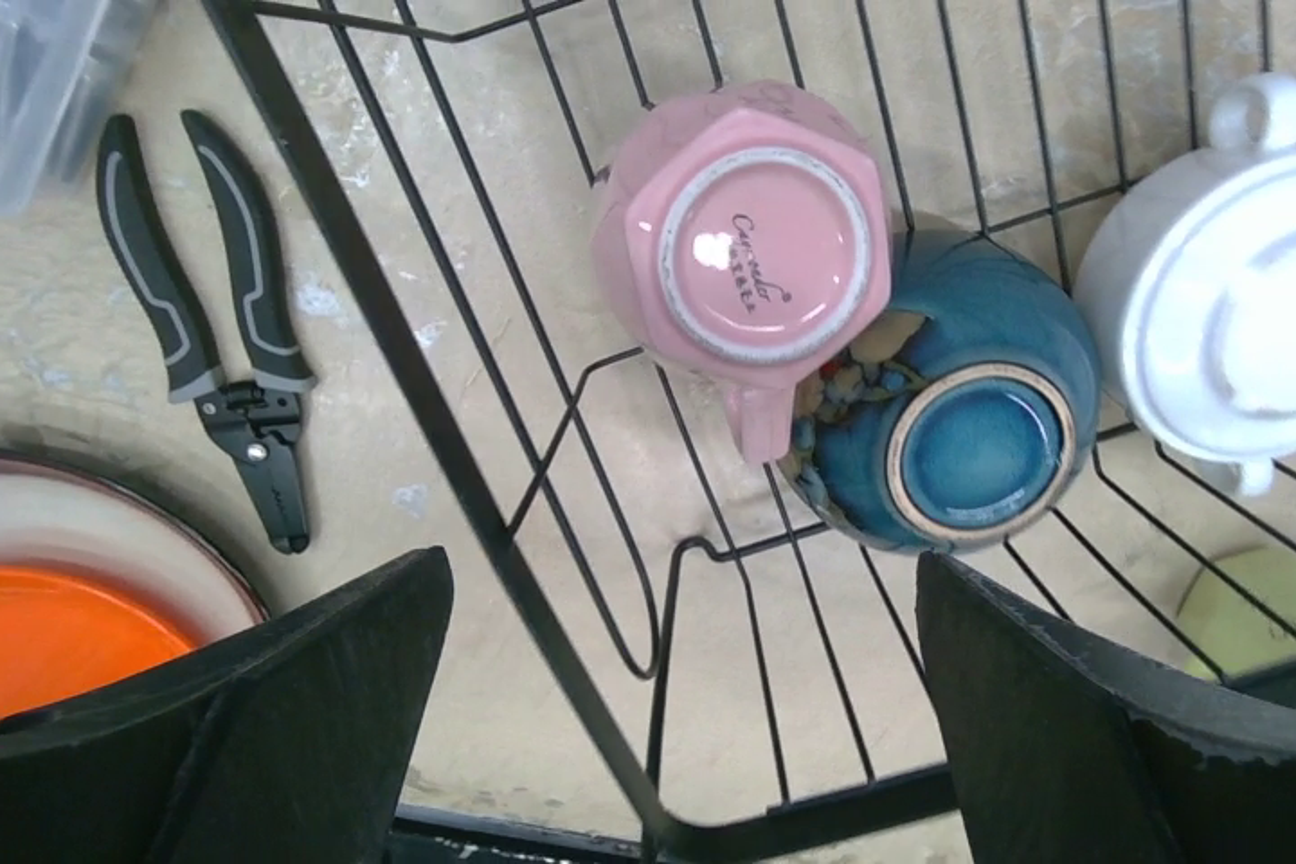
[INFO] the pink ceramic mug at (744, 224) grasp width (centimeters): 6.5
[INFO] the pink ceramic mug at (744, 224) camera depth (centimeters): 16.7
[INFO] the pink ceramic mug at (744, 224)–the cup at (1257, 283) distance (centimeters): 18.0
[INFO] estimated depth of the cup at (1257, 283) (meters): 0.242
